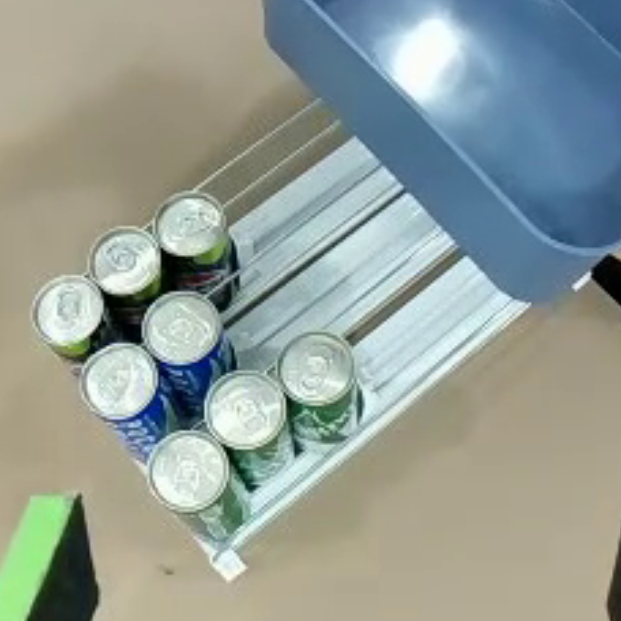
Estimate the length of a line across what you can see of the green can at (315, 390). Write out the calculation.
True span ≈ 4.7 cm
Opposite edges: (286, 397), (358, 381)
Span in pixels = √((358 - 286)² + (397 - 381)²) = 74 px
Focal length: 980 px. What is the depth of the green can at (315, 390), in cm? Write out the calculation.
Distance = focal length · true span / span in pixels = 980 · 4.7 / 74 = 62.2 cm
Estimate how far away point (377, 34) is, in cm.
65.3
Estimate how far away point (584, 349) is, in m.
0.77
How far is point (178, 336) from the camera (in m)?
0.63
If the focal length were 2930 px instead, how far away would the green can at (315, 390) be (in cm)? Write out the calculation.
Distance = focal length · true span / span in pixels = 2930 · 4.7 / 74 = 186.1 cm
